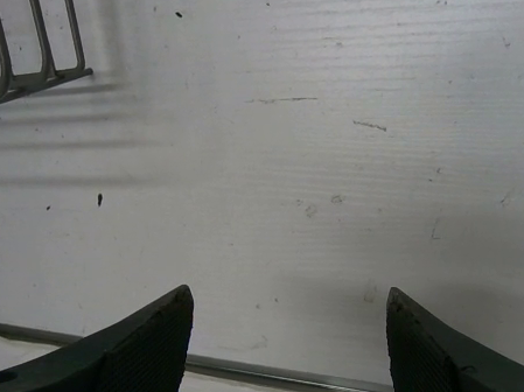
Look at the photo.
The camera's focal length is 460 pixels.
Operator: whats the distance to the rack at <4, 64> from the gripper fingers
[A] 235 mm
[B] 115 mm
[C] 480 mm
[D] 977 mm
Robot: [A] 235 mm
Operator: fingertips to the metal rail at <285, 372>, forward component along the gripper's axis only?
[A] 48 mm
[B] 34 mm
Robot: [B] 34 mm
Operator: What lateral offset separates the metal rail at <285, 372> from the gripper's fingertips? No need to be exact.
Robot: 7 mm left
